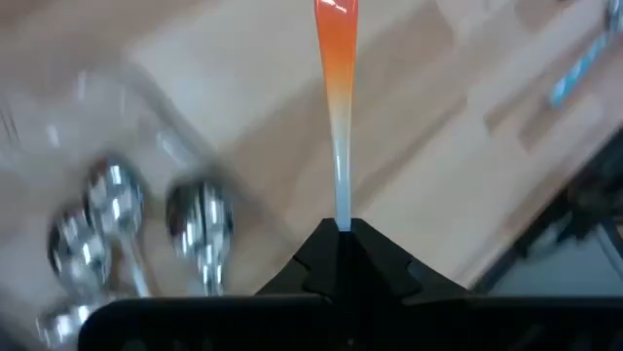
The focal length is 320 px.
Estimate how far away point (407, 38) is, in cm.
27.8
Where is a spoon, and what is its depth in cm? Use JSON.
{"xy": [200, 218], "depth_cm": 23.0}
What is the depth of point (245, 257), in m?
0.240
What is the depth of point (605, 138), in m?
0.340
